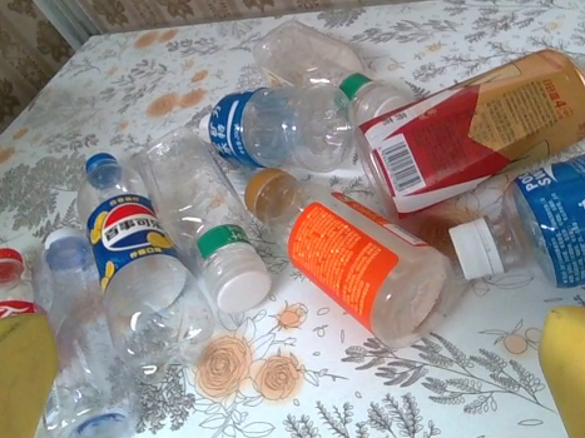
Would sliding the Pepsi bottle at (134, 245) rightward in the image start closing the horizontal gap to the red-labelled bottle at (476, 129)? Yes
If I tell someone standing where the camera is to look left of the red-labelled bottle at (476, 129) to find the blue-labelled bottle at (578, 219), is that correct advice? No
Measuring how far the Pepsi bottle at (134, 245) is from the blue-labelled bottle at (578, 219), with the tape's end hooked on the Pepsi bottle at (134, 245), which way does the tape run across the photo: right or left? Right
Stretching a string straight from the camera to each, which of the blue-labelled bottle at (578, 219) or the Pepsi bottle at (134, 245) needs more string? The Pepsi bottle
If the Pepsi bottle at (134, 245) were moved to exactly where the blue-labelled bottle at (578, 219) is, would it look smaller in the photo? No
